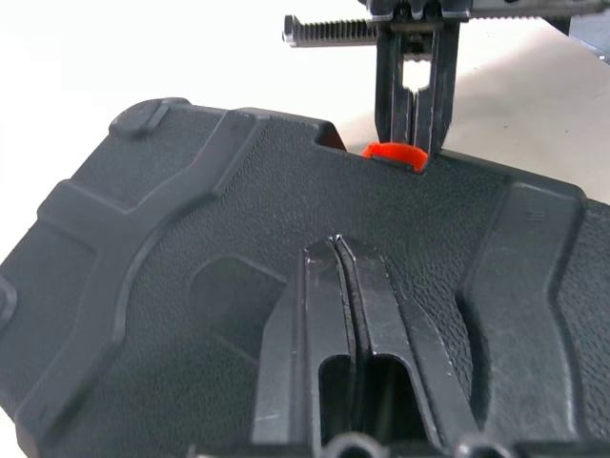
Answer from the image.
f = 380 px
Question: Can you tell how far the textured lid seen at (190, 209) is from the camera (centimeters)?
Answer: Approx. 12.3 cm

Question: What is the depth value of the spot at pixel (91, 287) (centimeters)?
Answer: Approx. 11.9 cm

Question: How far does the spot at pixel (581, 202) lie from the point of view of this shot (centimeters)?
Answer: Approx. 10.5 cm

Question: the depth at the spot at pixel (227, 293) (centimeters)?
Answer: Approx. 10.7 cm

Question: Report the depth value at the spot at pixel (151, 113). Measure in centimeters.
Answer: Approx. 15.1 cm

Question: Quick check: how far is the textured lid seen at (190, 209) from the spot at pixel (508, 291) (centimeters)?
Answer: Approx. 9.6 cm

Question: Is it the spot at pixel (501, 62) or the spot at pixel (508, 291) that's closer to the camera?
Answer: The spot at pixel (508, 291)

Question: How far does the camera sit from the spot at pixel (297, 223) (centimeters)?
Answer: Approx. 11.4 cm

